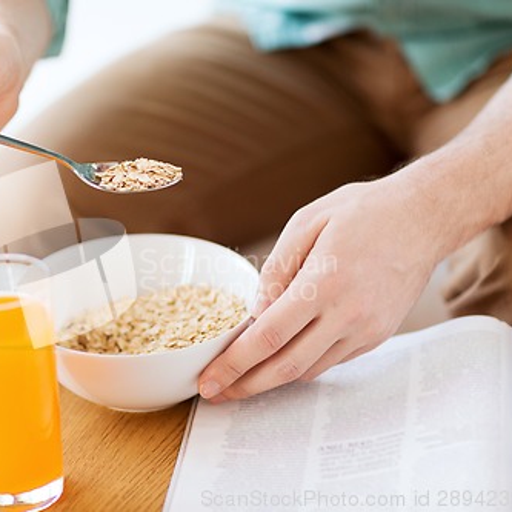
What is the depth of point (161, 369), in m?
0.94
